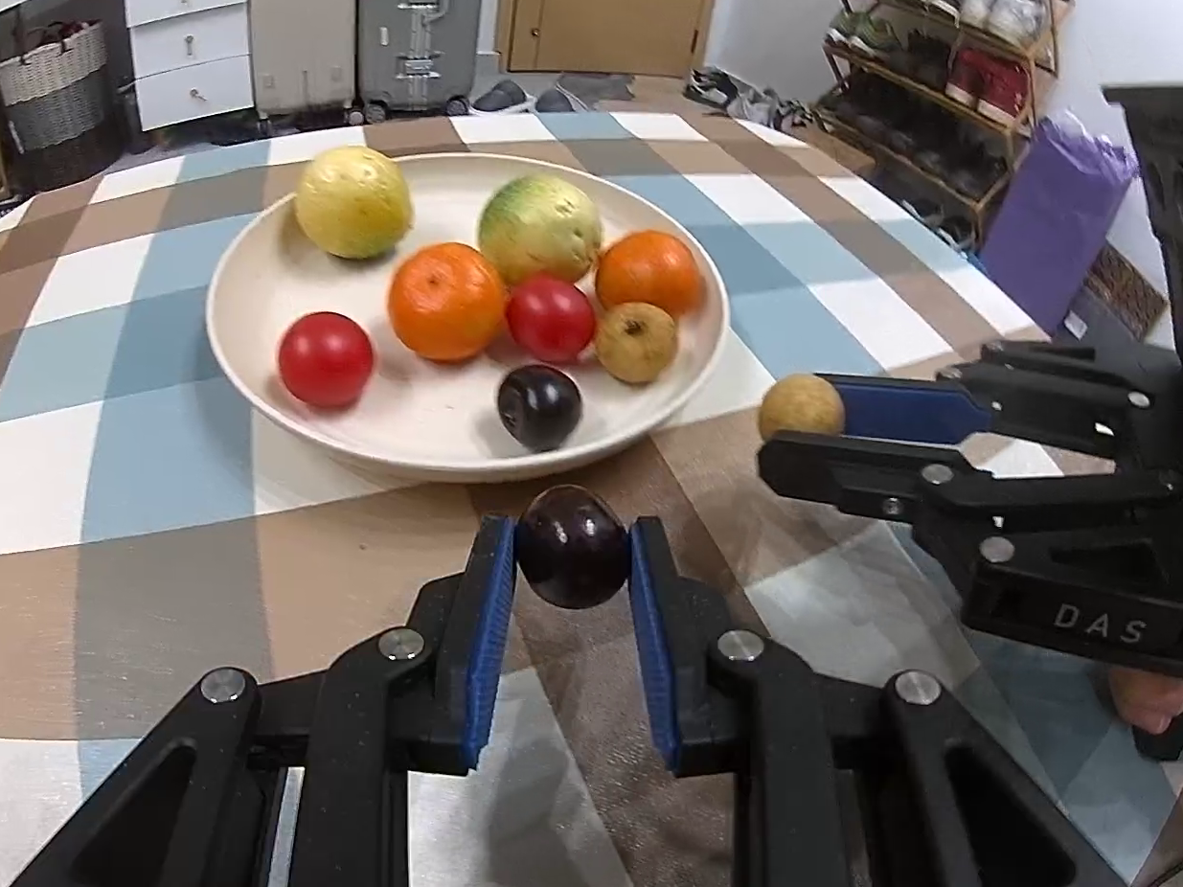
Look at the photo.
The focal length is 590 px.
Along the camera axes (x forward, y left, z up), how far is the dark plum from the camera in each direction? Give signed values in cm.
(11.3, 0.0, -3.8)

